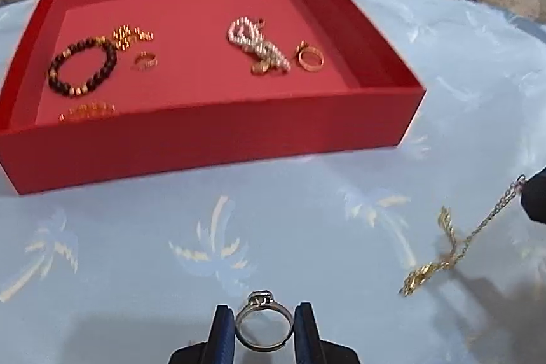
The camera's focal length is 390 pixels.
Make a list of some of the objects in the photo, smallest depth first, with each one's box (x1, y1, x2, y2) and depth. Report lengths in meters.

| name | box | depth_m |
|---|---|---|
| gold chain | [400, 175, 526, 297] | 0.191 |
| gold ring | [59, 102, 116, 122] | 0.233 |
| black bead bracelet | [47, 37, 117, 97] | 0.241 |
| gold ring | [132, 50, 158, 71] | 0.271 |
| gold ring | [295, 41, 324, 72] | 0.288 |
| white pearl bracelet | [228, 17, 291, 74] | 0.293 |

